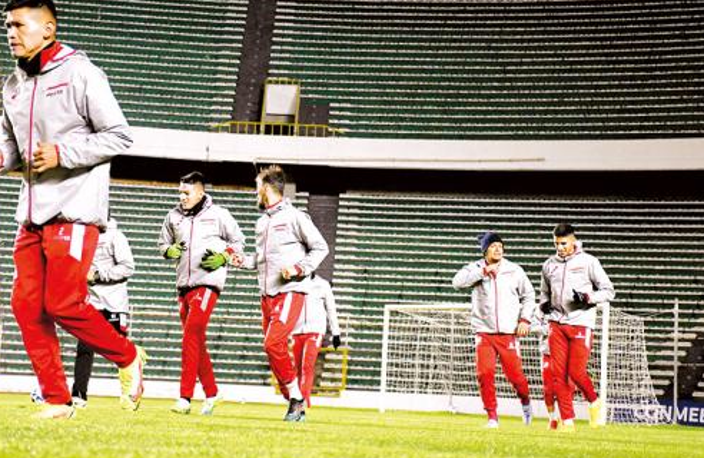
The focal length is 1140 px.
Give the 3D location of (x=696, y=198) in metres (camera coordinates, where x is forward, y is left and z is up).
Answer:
(26.96, -8.10, 0.72)

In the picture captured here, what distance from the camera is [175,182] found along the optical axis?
28408mm

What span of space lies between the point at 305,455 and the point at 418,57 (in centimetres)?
2547

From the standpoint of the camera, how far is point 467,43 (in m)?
29.5

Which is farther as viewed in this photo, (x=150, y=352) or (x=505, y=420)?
(x=150, y=352)

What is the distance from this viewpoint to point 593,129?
27051mm

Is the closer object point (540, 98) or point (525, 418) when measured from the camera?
point (525, 418)

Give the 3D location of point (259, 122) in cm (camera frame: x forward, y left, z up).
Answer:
(2790, 227, 262)

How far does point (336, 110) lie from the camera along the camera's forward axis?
28.6 meters

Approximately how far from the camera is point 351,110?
28.6 m

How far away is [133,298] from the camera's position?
25022 millimetres

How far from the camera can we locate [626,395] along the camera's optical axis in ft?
61.1

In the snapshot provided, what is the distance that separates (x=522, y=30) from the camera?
1159 inches

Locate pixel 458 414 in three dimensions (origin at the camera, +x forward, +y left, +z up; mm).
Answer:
(20636, -1930, -3357)

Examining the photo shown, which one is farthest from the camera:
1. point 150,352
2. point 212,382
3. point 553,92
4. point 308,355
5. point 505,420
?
point 553,92

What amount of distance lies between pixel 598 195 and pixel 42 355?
2295 cm

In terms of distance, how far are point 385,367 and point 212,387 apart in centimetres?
965

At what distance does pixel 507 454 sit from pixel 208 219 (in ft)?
18.6

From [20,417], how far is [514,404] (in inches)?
583

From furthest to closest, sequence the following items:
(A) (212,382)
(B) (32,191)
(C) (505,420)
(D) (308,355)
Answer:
(C) (505,420) → (D) (308,355) → (A) (212,382) → (B) (32,191)

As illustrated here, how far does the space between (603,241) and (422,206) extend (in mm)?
4412

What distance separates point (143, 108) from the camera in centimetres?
2820
